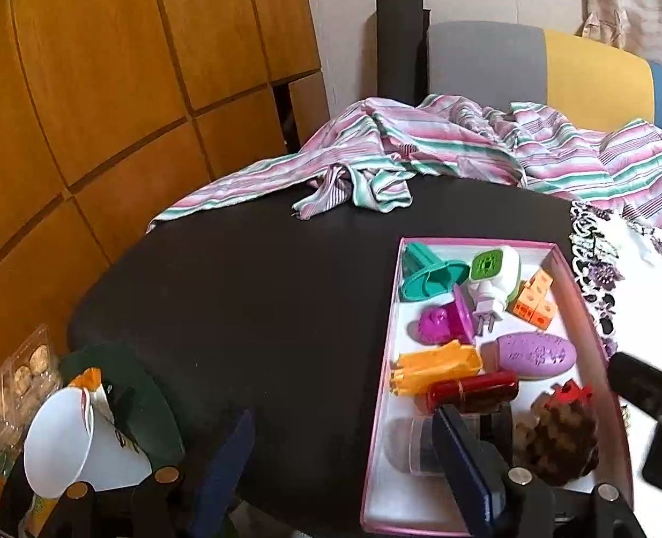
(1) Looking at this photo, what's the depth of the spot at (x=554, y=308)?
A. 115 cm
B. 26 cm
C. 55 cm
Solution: B
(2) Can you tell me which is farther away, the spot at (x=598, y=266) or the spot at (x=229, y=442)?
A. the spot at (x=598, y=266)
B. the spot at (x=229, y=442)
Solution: A
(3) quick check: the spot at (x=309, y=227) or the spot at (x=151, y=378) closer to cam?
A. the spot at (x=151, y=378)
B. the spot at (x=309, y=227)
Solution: A
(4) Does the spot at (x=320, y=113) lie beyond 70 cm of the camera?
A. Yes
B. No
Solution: A
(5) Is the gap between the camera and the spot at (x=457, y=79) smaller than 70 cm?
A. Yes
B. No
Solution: B
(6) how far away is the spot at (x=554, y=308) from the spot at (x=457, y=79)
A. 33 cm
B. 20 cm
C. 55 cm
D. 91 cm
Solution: D
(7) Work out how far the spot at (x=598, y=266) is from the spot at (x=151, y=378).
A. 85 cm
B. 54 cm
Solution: B
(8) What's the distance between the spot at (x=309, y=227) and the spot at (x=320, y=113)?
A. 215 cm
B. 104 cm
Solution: B
